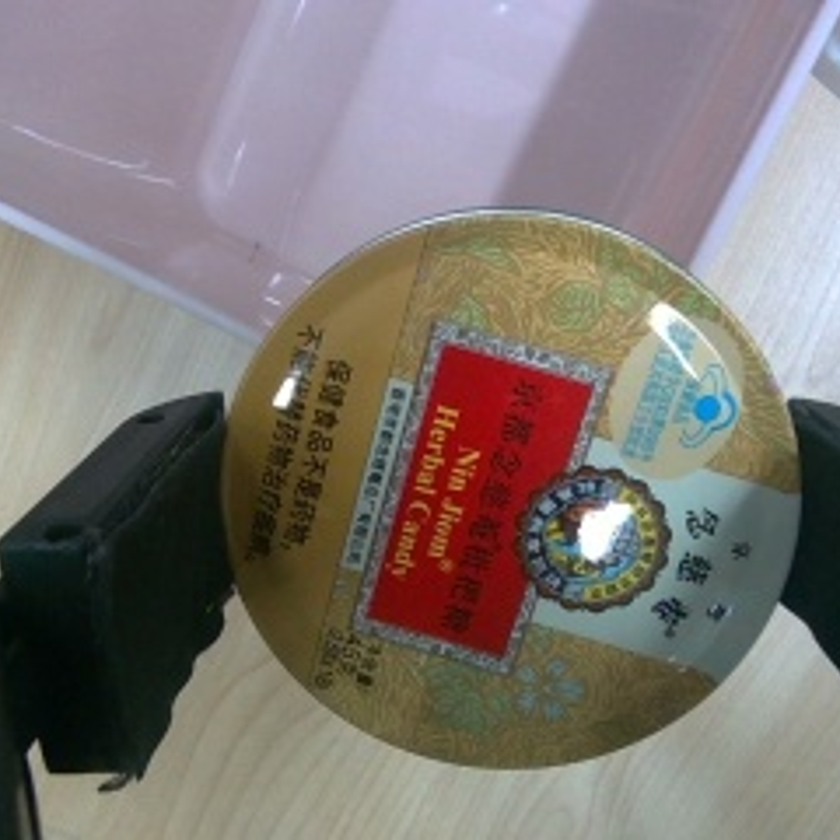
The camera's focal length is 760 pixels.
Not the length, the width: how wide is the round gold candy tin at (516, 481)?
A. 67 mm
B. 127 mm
A.
